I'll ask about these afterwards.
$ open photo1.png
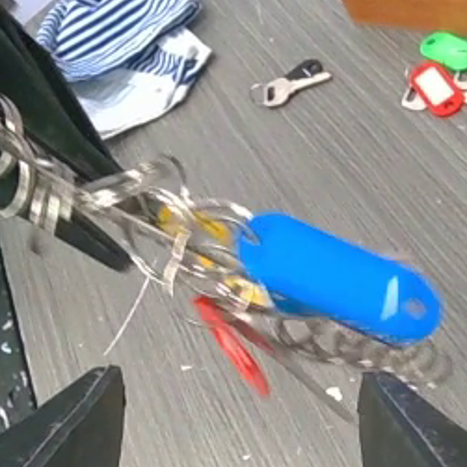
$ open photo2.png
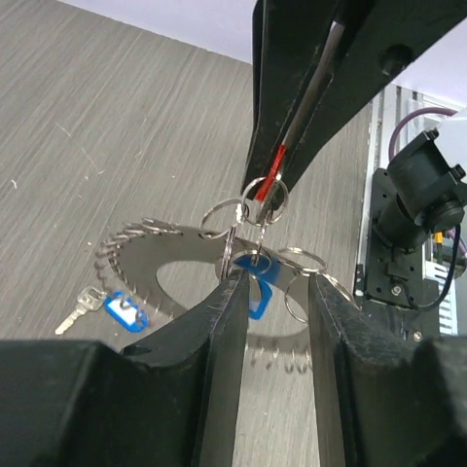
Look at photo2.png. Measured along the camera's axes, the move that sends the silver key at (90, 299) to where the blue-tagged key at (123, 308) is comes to 32 millimetres to the right, 9 millimetres down and 0 millimetres back.
